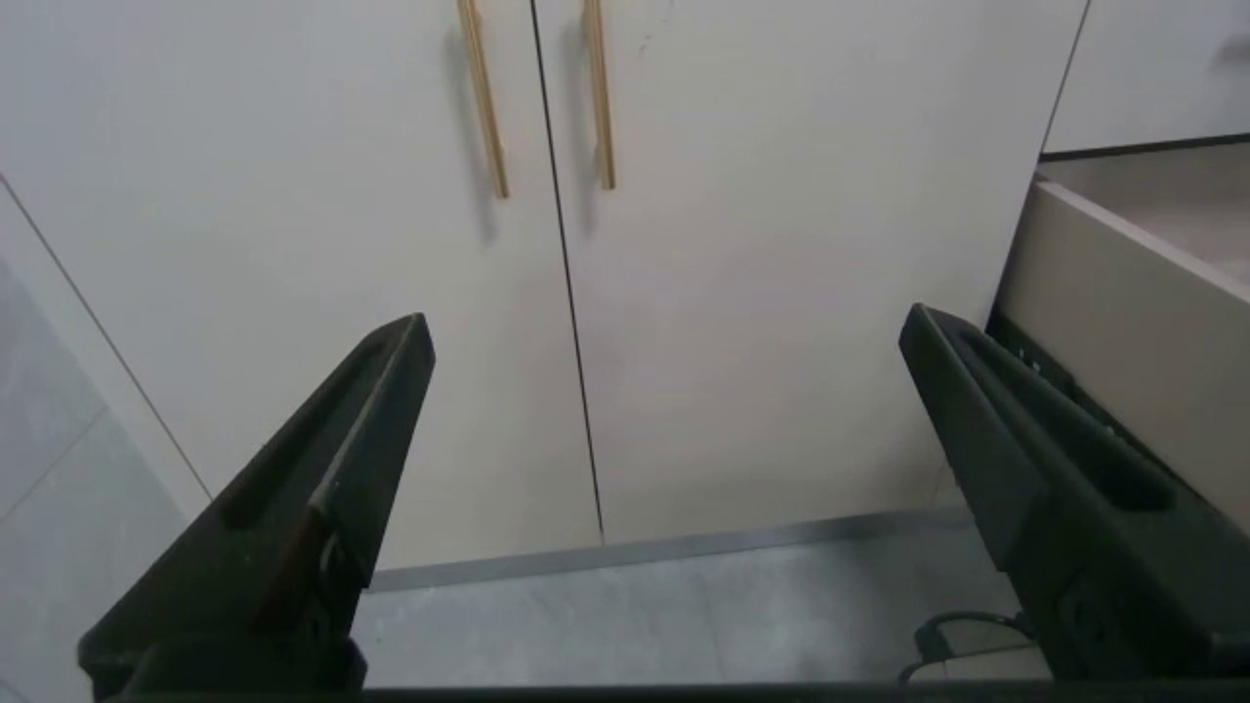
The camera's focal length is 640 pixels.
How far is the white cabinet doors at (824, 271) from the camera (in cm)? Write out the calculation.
Physical span ≈ 41.0 cm
Edges: (571, 271), (999, 271)
Apparent span = 999 − 571 = 428 px
Distance = focal length × physical span / apparent span = 640 × 41.0 / 428 = 61.3 cm
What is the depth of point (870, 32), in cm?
47.8
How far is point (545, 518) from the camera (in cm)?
75.9
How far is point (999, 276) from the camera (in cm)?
61.6
